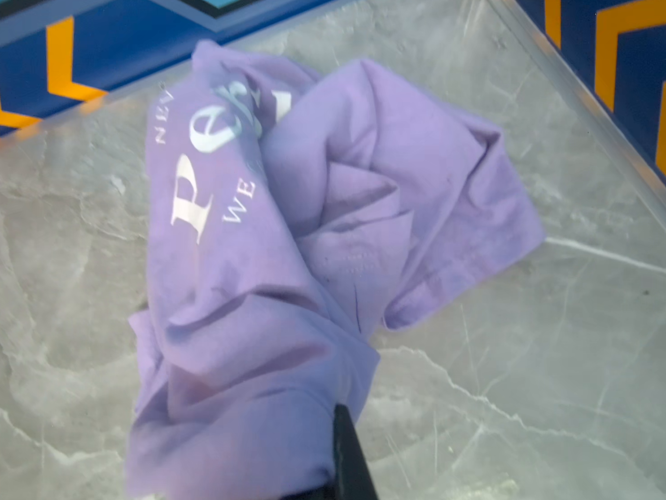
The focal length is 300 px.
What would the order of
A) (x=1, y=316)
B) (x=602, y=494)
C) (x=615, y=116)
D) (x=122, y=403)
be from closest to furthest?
(x=602, y=494) < (x=122, y=403) < (x=1, y=316) < (x=615, y=116)

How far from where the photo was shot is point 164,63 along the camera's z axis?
1.102 ft

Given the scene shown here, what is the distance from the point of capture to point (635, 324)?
0.622 feet

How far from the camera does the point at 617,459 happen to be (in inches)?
6.73

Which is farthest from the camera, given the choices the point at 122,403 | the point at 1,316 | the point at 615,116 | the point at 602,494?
the point at 615,116

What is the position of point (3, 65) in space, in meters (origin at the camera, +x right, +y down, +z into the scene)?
(-0.325, -0.171, 0.290)

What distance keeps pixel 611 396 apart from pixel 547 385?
1.33 inches

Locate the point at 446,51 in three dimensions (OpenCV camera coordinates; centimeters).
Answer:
(10.2, -16.7, 27.2)

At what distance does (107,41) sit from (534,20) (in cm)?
45.3

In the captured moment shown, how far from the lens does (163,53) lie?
32.9 centimetres

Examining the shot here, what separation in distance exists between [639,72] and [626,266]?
0.170 m

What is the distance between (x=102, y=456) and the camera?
8.08 inches

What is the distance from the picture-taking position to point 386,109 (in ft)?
0.670

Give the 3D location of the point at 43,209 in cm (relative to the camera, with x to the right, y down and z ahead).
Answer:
(-27.2, -3.6, 27.8)

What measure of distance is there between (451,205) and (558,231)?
0.260 ft

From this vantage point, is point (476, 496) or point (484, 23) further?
point (484, 23)

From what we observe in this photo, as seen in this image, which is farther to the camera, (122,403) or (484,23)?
(484,23)

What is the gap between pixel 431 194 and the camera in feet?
0.671

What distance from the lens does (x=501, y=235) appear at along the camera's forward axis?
0.205m

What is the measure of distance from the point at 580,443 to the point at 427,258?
5.07 inches

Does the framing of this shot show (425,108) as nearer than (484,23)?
Yes

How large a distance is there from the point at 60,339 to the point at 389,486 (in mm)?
263

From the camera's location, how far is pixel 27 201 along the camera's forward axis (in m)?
0.284
